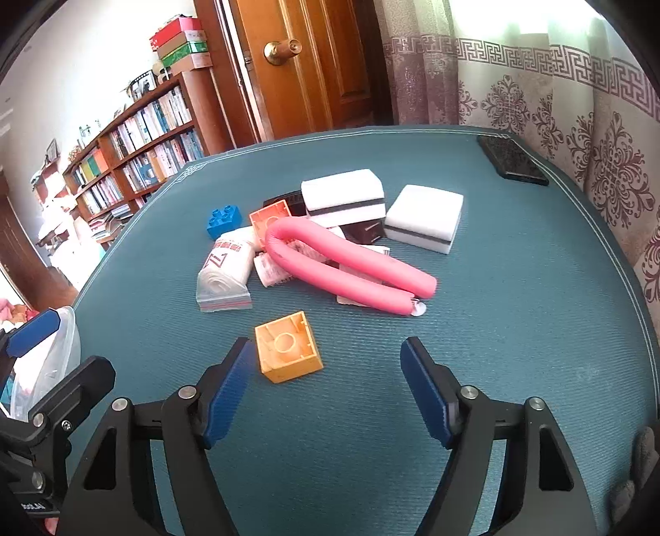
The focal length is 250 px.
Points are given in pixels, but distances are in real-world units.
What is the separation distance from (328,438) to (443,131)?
19.28 inches

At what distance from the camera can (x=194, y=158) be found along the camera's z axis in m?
1.09

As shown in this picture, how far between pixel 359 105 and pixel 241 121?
2.245ft

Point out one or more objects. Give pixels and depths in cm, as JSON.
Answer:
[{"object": "shared bent pink foam tube", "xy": [342, 264], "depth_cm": 15.8}, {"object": "wooden door", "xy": [305, 62], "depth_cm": 50.0}]

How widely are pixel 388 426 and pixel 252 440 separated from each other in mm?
76

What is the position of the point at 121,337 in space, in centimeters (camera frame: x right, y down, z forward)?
(-20.8, 6.3, 18.9)

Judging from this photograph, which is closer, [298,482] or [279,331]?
[298,482]

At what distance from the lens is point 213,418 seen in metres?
0.07

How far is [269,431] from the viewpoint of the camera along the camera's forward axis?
120mm

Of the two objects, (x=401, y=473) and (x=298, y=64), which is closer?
(x=401, y=473)

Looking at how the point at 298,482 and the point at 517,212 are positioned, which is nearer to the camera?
the point at 298,482

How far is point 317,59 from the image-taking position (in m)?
0.52

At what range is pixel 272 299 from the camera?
7.36 inches

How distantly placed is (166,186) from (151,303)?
15.80 inches

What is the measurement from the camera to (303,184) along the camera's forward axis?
201 mm

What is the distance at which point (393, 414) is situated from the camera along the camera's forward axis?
0.379ft

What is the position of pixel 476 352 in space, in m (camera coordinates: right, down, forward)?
(0.089, 0.046, 0.126)

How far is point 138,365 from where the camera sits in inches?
6.45
